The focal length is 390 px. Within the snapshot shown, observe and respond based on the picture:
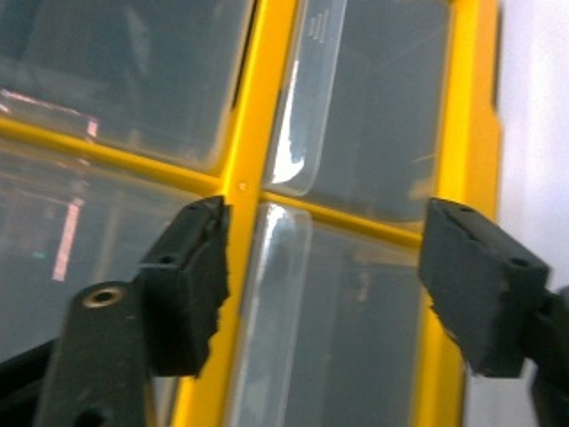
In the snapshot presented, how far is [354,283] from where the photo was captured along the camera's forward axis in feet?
0.47

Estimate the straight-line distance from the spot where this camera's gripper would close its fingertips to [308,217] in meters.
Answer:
0.02

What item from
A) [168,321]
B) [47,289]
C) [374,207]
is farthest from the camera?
[374,207]

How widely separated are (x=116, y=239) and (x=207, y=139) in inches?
1.61

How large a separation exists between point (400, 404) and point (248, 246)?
0.09 metres

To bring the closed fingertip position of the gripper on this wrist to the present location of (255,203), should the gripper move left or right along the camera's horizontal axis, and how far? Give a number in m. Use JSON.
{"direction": "left", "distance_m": 0.021}

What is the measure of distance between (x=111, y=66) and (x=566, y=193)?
0.17m

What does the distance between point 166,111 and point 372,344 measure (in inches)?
4.37

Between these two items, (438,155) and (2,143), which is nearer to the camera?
(2,143)

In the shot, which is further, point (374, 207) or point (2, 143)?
point (374, 207)

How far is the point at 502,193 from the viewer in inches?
6.59

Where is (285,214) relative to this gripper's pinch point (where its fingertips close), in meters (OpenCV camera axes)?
(-0.011, -0.007, 0.014)

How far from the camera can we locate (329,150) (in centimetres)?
14.2

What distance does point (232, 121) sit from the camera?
5.03 inches

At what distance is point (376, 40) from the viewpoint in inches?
6.17

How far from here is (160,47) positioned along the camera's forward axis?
0.396ft

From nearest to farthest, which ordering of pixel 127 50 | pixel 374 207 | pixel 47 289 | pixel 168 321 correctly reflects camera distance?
1. pixel 168 321
2. pixel 47 289
3. pixel 127 50
4. pixel 374 207

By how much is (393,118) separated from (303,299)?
83 millimetres

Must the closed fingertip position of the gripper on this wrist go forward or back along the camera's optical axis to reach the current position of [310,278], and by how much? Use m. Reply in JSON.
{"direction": "forward", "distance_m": 0.023}

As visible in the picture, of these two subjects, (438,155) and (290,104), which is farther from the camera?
(438,155)

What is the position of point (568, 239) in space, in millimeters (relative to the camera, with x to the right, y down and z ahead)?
(104, 9, 139)

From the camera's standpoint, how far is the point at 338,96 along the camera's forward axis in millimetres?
145

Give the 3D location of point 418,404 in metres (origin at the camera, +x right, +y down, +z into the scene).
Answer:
(0.054, 0.076, 0.152)

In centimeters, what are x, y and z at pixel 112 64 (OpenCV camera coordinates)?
(-5.0, -4.4, 11.4)

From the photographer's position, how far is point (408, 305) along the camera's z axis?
156 millimetres

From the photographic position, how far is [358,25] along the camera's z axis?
0.497 feet
